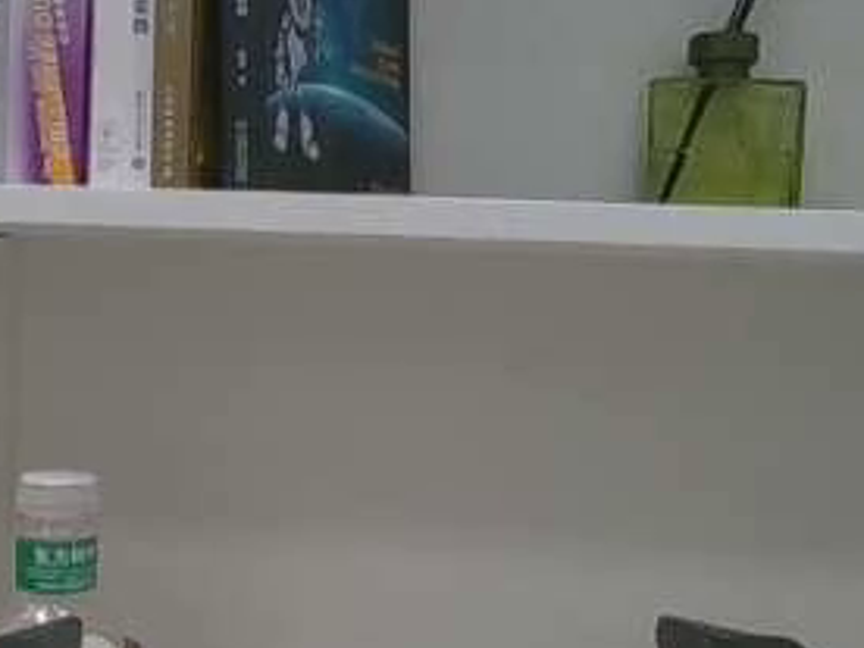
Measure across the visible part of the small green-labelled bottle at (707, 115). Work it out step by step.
Physical size ~ 9.2 cm
Opposite edges: (643, 113), (802, 120)
Size in pixels = sqrt((802 - 643)**2 + (120 - 113)**2) = 159 px
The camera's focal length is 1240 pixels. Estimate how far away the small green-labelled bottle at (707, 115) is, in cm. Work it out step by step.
Distance from the camera = focal length * physical size / size in pixels = 1240 * 9.2 / 159 = 71.7 cm
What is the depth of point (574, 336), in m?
0.781
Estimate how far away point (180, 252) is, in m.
0.639
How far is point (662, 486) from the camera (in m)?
0.780
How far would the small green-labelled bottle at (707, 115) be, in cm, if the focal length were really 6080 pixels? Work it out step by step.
Distance from the camera = focal length * physical size / size in pixels = 6080 * 9.2 / 159 = 351.8 cm
